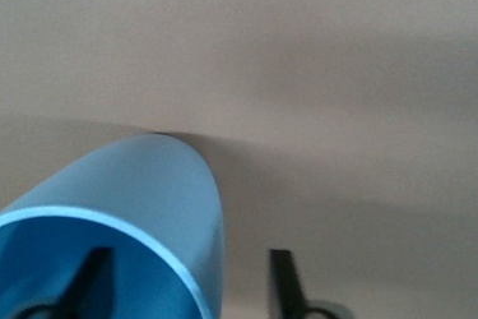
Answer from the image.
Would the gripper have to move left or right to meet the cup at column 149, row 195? From what I can see, left.
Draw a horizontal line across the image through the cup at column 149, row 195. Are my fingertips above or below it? In the image, the fingertips are below the cup at column 149, row 195.
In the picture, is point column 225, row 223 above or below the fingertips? Point column 225, row 223 appears above the fingertips in the picture.
